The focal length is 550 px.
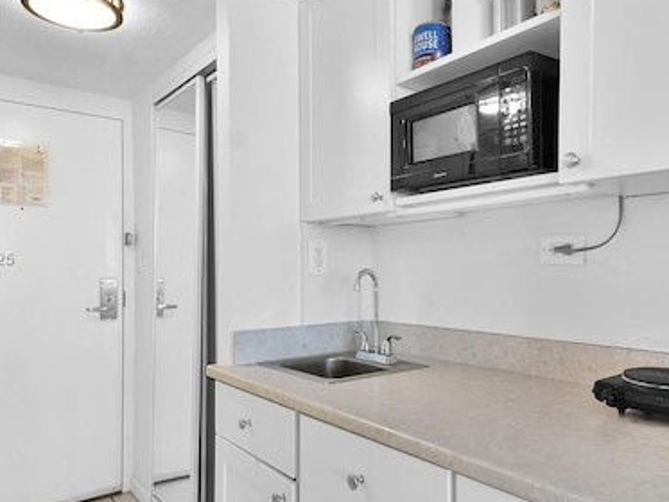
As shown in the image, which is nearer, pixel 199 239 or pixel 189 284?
pixel 199 239

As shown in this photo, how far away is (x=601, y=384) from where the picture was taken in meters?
1.21

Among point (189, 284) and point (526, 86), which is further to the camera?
point (189, 284)

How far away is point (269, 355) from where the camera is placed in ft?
6.53

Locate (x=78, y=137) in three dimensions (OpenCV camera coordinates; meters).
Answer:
(-1.39, -0.62, 3.07)

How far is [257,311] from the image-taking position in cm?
198

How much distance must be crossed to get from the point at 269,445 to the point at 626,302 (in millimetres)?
1045

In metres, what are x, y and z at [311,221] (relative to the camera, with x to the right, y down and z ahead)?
(-0.08, -0.11, 2.05)

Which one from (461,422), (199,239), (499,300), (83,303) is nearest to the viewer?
(461,422)

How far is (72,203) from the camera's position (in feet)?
9.98

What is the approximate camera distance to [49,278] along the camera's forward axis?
2.97 metres

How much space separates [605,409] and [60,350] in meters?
2.72

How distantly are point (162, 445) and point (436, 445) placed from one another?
8.16 ft

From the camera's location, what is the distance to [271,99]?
205cm

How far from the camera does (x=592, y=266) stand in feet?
4.97

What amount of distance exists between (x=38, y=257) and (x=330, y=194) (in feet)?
6.07

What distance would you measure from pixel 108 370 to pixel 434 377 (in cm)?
217

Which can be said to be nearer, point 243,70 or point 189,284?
point 243,70

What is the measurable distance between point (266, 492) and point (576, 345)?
0.97 meters

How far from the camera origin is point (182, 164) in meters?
3.14

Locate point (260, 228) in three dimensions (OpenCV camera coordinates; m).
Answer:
(-0.26, -0.08, 2.00)

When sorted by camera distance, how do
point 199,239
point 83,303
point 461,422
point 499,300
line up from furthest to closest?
1. point 83,303
2. point 199,239
3. point 499,300
4. point 461,422

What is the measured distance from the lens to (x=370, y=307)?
7.31 ft
